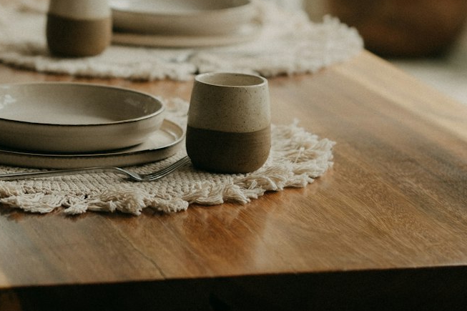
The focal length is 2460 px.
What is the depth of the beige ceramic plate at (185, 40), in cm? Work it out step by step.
Opposite edges: (111, 43), (257, 34)
True span ~ 18.1 cm
Span in the image = sqrt((257 - 111)**2 + (43 - 34)**2) = 146 px
Distance = focal length * true span / span in the image = 2460 * 18.1 / 146 = 305.0 cm
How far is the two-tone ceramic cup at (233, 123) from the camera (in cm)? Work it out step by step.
Opposite edges: (228, 72), (228, 174)
True span ~ 9.9 cm
Span in the image = 174 - 72 = 102 px
Distance = focal length * true span / span in the image = 2460 * 9.9 / 102 = 238.8 cm
